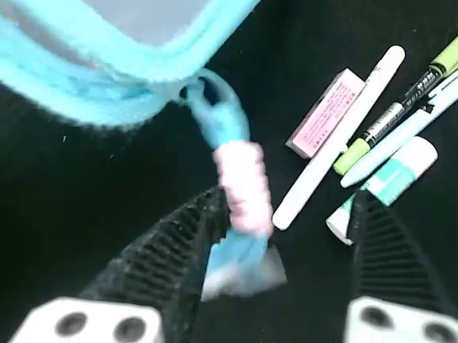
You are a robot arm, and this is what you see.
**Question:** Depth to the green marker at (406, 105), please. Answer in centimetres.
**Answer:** 24.1cm

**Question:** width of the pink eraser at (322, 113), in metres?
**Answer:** 0.018m

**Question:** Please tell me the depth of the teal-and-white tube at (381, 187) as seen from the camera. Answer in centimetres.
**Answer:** 22.4cm

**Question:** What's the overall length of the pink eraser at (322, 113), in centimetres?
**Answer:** 6.1cm

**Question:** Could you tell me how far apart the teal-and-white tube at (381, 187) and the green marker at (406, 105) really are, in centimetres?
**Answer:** 6.0cm

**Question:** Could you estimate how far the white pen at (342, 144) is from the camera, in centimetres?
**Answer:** 23.2cm

